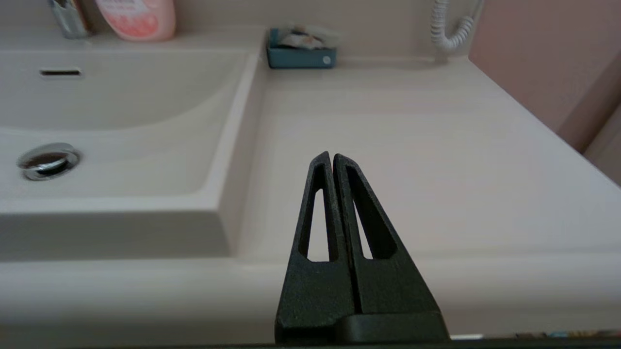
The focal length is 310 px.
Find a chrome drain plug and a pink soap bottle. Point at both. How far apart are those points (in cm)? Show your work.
Chrome drain plug: pixel (52, 159), depth ≈ 42.6 cm
Pink soap bottle: pixel (141, 18), depth ≈ 45.8 cm
Offset in the image plane ≈ 23.4 cm
Depth offset = 45.8 − 42.6 = 3.2 cm
Straight-line distance = √(offset in the image plane² + depth offset²) = √(23.4² + 3.2²) = 23.6 cm
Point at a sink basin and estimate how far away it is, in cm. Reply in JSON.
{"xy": [152, 108], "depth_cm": 48.3}
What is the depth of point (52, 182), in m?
0.411
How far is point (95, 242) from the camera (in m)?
0.230
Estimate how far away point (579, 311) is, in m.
0.238
